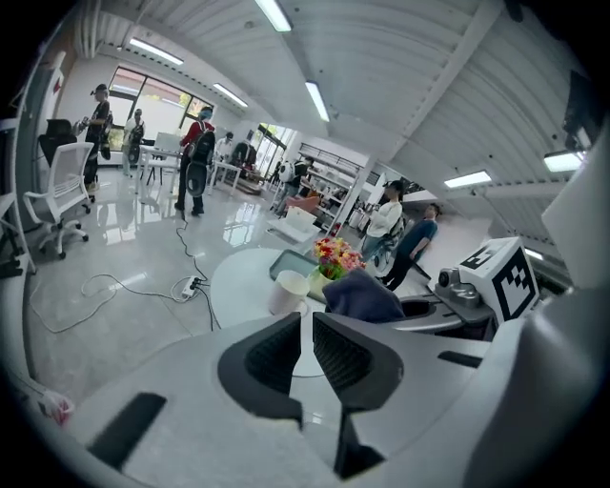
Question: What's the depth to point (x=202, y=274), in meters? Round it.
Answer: 1.07 meters

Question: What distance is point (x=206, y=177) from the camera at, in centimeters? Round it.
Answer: 149 centimeters

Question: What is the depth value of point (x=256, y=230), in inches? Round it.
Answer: 90 inches

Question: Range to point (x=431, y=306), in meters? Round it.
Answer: 0.12 meters

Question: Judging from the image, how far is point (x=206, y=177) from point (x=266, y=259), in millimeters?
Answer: 1683 millimeters

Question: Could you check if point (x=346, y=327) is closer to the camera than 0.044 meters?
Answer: no

